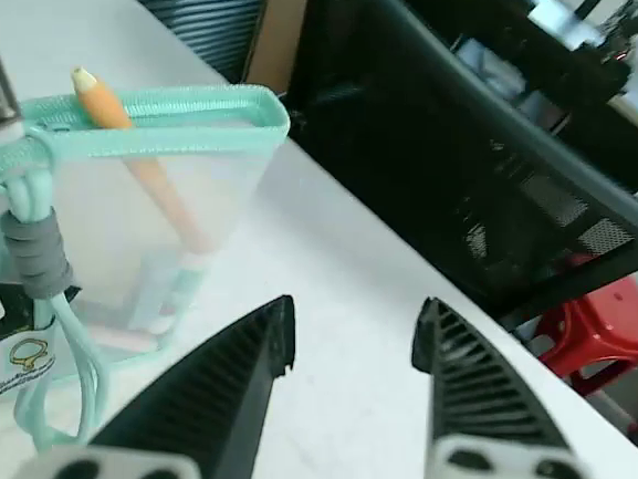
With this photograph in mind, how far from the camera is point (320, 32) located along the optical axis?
0.581 metres

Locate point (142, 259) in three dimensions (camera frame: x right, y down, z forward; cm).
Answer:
(-8.5, 1.0, 24.2)

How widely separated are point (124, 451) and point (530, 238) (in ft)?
1.622

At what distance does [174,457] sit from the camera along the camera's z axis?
7.9cm

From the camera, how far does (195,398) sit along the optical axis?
9.5 centimetres

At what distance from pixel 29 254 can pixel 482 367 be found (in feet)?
0.453

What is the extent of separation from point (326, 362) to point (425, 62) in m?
0.275

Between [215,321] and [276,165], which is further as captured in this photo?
[276,165]

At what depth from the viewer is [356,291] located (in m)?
0.468

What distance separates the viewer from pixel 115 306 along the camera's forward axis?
0.272m

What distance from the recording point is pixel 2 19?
0.501 meters

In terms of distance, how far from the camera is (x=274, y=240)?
18.31 inches

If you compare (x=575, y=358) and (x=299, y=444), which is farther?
(x=575, y=358)

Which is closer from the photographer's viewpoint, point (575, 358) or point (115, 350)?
point (115, 350)

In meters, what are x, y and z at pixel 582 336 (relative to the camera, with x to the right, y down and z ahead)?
(0.554, 0.205, 1.045)

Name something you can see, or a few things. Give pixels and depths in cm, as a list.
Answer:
- orange pen (103, 104): 15.9 cm
- pouch (153, 211): 21.1 cm
- desk (328, 267): 47.3 cm

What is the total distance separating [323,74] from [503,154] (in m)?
0.252

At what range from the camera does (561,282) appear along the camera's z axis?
1.704 feet
